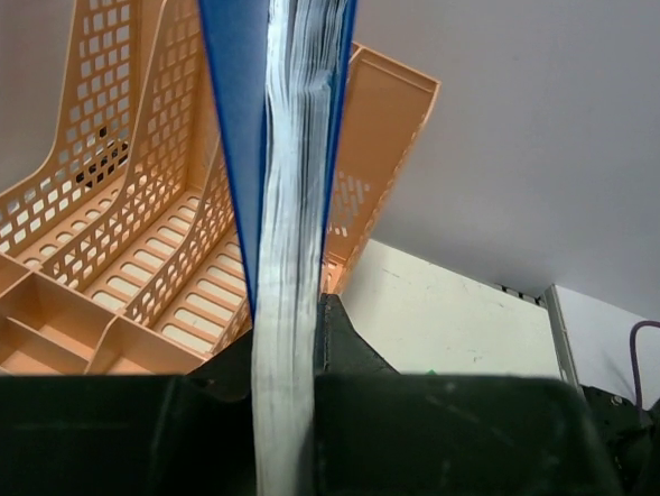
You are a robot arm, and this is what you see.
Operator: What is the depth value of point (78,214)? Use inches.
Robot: 19.6 in
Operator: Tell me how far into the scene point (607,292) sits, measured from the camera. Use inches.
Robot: 27.8 in
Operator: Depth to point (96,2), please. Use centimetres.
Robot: 39.9 cm
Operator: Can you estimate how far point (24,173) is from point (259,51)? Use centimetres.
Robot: 55.1 cm
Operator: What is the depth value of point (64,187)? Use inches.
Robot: 19.1 in
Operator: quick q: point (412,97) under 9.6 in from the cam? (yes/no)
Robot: No
